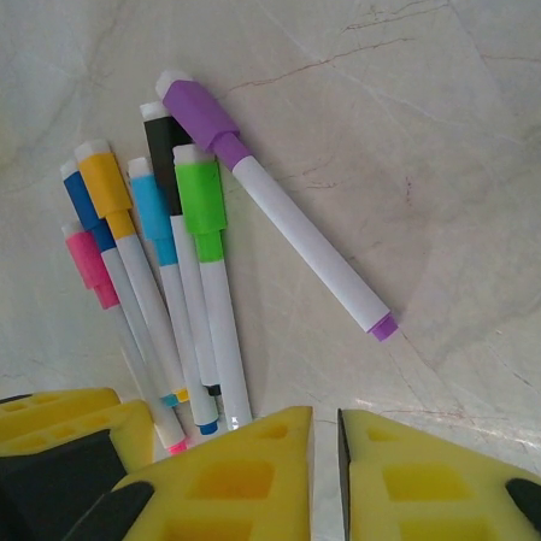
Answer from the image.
Suppose the frame were flipped horizontally; would the green pen located at 198,176 then be rightward of the pink cap located at 82,248?
no
Suppose the frame were flipped horizontally; would the purple-capped pen located at 187,100 then be rightward of the pink cap located at 82,248?
no
